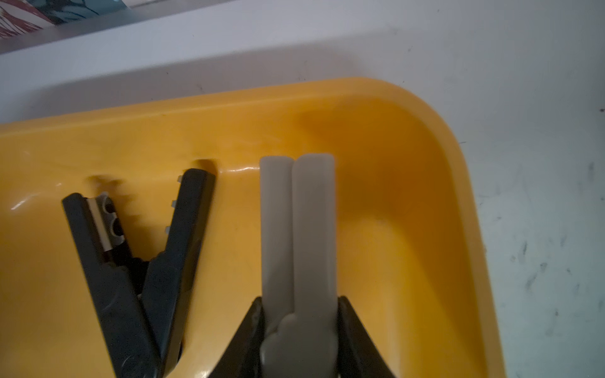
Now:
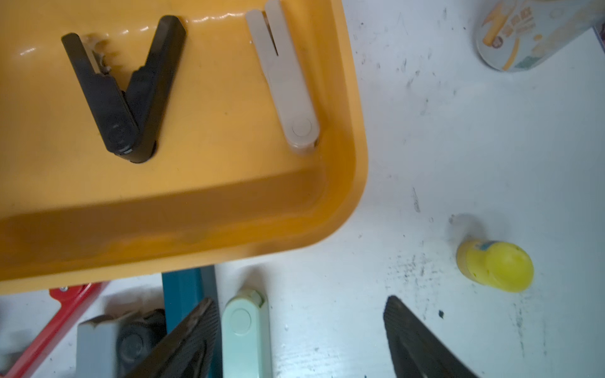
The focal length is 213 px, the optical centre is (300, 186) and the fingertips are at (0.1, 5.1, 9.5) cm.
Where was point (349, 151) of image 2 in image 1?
out of view
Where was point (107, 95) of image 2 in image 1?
[118, 306]
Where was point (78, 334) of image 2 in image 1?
out of view
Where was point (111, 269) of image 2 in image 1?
out of view
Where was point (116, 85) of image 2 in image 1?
[129, 288]
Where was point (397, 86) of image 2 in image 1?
[512, 284]
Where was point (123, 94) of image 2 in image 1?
[139, 301]
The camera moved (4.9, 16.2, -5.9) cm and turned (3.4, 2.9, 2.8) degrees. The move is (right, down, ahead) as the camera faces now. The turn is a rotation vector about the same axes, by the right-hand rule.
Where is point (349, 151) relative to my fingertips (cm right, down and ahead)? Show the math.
Same point in image 1: out of view, so can't triangulate
Depth ~ 14.2 cm
Right of the camera = (x - centre x) * depth / focal length = (349 - 300) * 14.2 / 213 = 3.3 cm
Down from the camera = (y - centre y) * depth / focal length = (151 - 186) * 14.2 / 213 = -2.3 cm
Offset = (right, down, depth) - fingertips = (3.3, -2.3, 14.2) - (0.1, 5.1, 9.5) = (3.2, -7.4, 4.7) cm
Between the fingers? no
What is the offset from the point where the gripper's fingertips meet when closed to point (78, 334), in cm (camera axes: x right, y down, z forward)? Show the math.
Same point in image 1: out of view, so can't triangulate
Depth ~ 16.8 cm
Right of the camera ~ -17.6 cm
Down from the camera ~ 10.9 cm
Offset = (right, down, depth) - fingertips = (-17.6, 10.9, 16.8) - (0.1, 5.1, 9.5) = (-17.7, 5.8, 7.3) cm
Between the fingers? no
